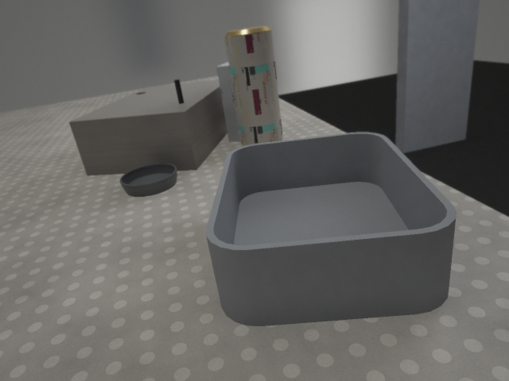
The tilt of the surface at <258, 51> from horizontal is 90 deg.
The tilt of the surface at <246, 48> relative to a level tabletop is 90 deg.
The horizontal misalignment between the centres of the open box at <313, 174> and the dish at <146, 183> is 203 millimeters.
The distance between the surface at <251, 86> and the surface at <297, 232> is 217 millimeters.
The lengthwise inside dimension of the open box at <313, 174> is 154 millimeters.
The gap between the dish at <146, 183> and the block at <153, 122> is 10 millimeters.
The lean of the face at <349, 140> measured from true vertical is 0 deg.
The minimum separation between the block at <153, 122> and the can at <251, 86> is 33 millimeters.
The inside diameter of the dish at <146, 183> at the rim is 54 millimeters.
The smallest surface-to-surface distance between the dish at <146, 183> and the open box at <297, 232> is 85 millimeters.
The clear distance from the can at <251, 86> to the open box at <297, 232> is 124 millimeters.
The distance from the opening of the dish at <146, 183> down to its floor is 10 millimeters.
